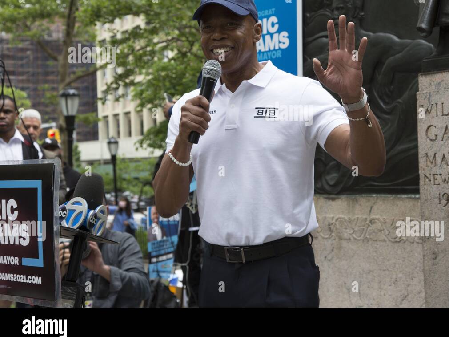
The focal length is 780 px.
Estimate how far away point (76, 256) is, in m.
3.295
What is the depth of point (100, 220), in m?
3.334
